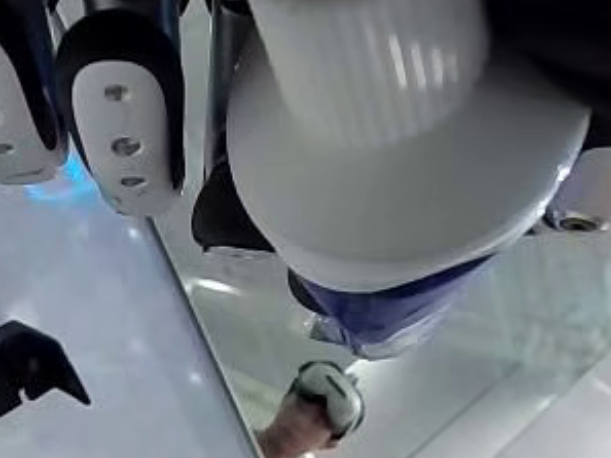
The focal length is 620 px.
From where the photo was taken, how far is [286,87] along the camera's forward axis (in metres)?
0.07

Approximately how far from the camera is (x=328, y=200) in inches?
2.91

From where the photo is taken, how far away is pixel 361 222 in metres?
0.07

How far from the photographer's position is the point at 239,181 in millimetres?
83

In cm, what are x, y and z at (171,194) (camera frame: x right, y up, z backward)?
(-2.7, 0.7, -12.3)

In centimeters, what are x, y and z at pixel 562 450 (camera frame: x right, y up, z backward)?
(37.0, -32.1, -92.3)

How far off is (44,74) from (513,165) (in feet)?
0.24

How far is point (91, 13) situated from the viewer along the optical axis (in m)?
0.09

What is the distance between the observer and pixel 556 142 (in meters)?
0.07

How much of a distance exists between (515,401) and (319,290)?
86.8 centimetres

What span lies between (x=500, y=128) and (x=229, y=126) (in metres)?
0.04

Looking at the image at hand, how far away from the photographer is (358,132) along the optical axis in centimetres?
6.8

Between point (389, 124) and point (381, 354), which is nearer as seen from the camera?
point (389, 124)

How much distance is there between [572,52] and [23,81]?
7.7cm

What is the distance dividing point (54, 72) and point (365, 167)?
56 mm

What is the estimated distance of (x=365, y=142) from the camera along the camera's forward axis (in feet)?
0.23

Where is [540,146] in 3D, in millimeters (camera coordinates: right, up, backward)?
(25, 9, -68)

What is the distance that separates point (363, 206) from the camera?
0.237ft
